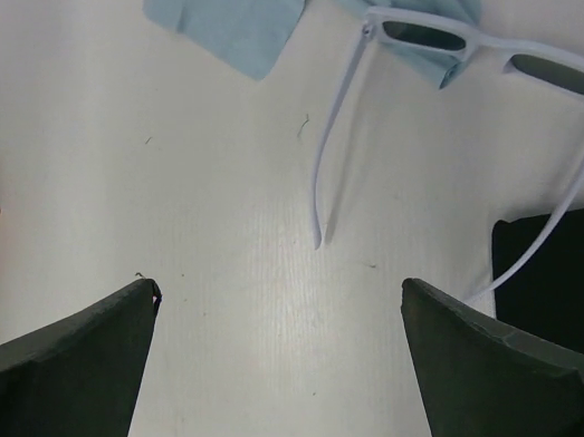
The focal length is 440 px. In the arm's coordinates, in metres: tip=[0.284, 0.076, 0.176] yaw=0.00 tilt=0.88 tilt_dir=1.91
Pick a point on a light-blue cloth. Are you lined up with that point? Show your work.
Light-blue cloth: pixel (240, 12)
Where the gripper would land if lowered vertically: (368, 244)
Gap right in the picture ≈ -0.096 m
Gap up in the picture ≈ 0.170 m
Picture right, in the arm's axes = (cos(yaw), sin(yaw)) = (cos(0.00), sin(0.00)) = (1.000, 0.000)
Picture up, in the arm's axes = (-sin(yaw), cos(yaw)) = (0.000, 1.000)
Move = gap right · picture right + gap up · picture up = -0.096 · (1.000, 0.000) + 0.170 · (0.000, 1.000) = (-0.096, 0.170) m
New position = tip + move = (0.284, 0.076) + (-0.096, 0.170) = (0.188, 0.246) m
Distance to move = √((-0.096)² + 0.170²) = 0.195 m
Lined up (within 0.02 m)? 0.195 ≥ 0.02, so no
